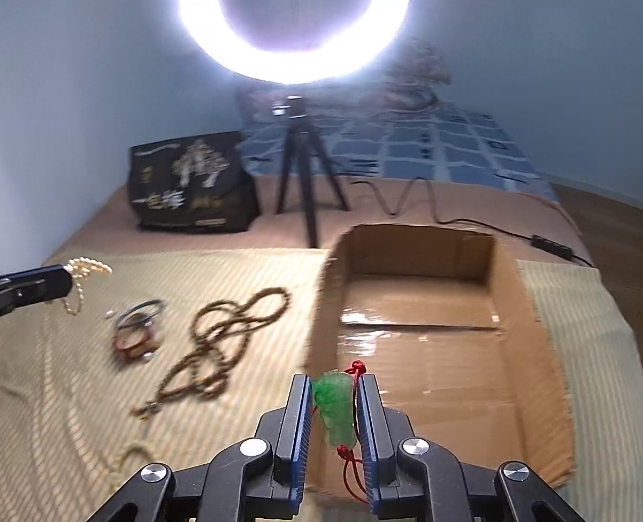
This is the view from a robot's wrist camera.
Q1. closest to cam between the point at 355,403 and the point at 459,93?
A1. the point at 355,403

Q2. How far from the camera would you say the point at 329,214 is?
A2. ~510 mm

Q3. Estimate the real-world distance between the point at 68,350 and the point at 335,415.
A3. ~383 mm

